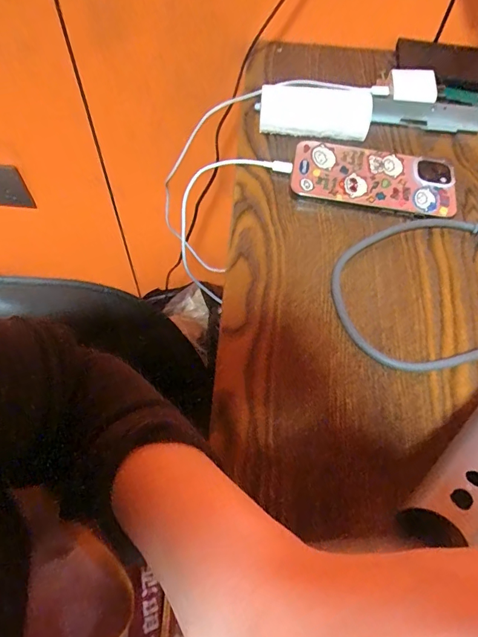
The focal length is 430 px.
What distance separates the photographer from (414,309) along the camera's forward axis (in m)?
0.330

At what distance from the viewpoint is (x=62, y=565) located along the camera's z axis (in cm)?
24.9

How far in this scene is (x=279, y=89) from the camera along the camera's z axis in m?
0.387

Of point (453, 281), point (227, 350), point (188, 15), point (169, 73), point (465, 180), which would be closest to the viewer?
point (227, 350)

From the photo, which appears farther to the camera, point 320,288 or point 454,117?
point 454,117

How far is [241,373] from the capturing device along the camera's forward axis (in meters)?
0.300

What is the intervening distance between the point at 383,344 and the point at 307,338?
5.6 cm

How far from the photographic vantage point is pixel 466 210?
1.245 feet

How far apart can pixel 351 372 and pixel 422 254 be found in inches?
5.00

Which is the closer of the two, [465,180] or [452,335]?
[452,335]

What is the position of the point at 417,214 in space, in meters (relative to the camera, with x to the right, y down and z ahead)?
(0.151, -0.087, 0.365)

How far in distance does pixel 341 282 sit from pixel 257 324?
0.248 feet

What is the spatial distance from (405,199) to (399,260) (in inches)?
2.32

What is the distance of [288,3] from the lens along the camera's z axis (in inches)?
16.51

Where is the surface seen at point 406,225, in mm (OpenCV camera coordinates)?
(140, -78, 362)

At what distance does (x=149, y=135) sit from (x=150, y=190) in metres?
0.159

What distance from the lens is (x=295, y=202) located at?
1.236 feet

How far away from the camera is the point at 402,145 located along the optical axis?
0.424 metres

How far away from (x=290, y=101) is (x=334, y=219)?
0.395 feet

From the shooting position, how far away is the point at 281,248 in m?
0.351

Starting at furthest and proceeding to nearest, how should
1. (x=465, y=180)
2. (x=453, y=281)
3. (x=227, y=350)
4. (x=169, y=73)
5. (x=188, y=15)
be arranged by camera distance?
(x=169, y=73) → (x=188, y=15) → (x=465, y=180) → (x=453, y=281) → (x=227, y=350)

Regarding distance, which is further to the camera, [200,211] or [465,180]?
[200,211]

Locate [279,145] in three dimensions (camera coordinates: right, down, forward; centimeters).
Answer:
(3.9, -16.5, 41.3)
